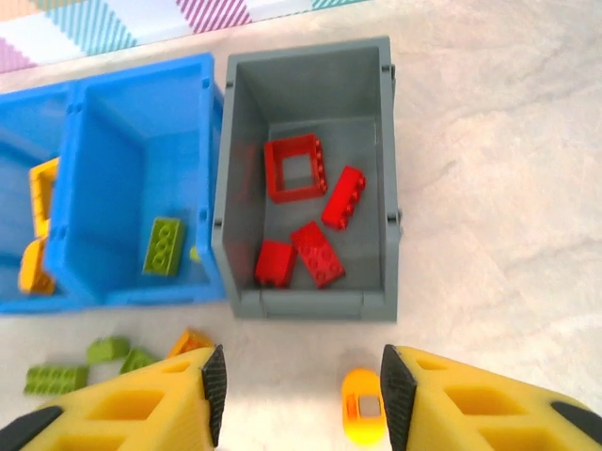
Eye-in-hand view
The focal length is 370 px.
<question>What's the depth of the table @ (x=499, y=188) in this frame?
(A) 77.4cm
(B) 38.6cm</question>
<answer>(B)</answer>
<question>The spot at pixel (x=570, y=414) or the blue bin @ (x=142, y=94), farther from camera?
(A) the blue bin @ (x=142, y=94)
(B) the spot at pixel (x=570, y=414)</question>
<answer>(A)</answer>
<question>Roughly how much farther back than the dark grey bin @ (x=306, y=79) is the spot at pixel (x=18, y=121)?
(A) 28.0cm
(B) 13.3cm
(C) 6.3cm</question>
<answer>(C)</answer>
